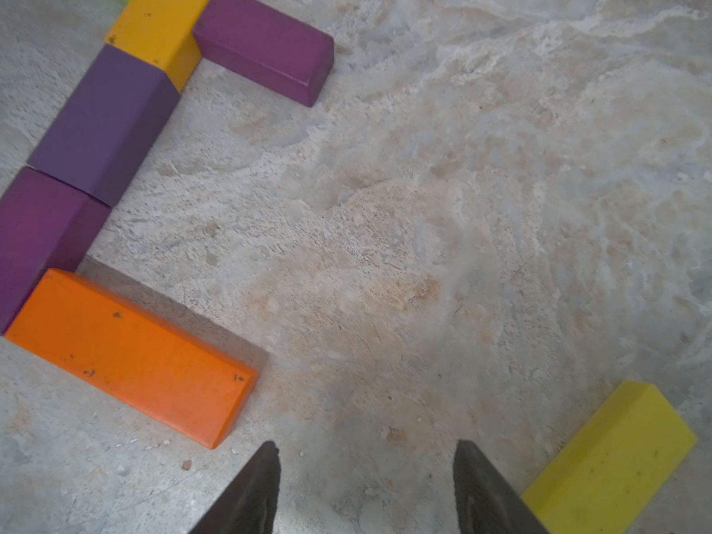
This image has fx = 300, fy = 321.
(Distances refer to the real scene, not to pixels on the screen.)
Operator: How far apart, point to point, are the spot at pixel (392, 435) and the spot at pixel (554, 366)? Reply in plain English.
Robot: Best guess: 8 cm.
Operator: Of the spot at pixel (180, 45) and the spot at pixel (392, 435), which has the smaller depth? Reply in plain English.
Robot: That's the spot at pixel (392, 435).
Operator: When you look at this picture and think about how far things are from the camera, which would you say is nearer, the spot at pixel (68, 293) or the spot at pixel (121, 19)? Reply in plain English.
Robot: It's the spot at pixel (68, 293).
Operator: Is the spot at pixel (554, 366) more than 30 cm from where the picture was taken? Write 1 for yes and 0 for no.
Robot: 0
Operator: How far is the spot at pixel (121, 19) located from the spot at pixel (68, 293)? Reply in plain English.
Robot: The distance is about 12 cm.
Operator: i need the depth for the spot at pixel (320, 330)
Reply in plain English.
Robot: It's about 14 cm away.
